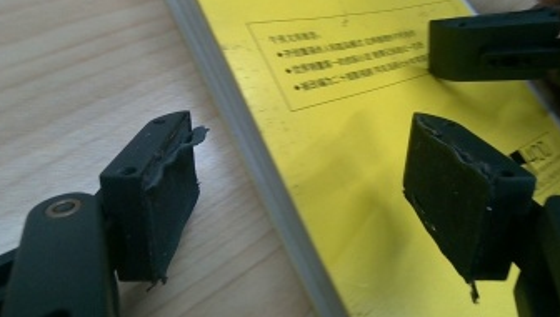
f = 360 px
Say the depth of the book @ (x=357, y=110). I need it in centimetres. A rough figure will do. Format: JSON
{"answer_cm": 12}
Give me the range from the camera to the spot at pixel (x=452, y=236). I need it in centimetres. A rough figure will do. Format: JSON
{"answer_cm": 8}
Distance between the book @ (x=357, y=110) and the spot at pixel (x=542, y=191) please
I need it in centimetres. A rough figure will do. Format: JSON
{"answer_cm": 9}
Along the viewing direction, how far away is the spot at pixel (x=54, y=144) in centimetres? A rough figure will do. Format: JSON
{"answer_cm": 10}
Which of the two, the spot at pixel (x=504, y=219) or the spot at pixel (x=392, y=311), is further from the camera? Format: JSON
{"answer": "spot at pixel (x=392, y=311)"}
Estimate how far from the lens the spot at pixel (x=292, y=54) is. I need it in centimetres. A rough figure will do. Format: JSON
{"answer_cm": 12}
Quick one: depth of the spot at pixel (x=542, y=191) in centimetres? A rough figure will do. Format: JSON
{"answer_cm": 15}
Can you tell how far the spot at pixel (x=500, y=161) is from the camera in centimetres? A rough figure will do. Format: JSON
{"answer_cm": 7}
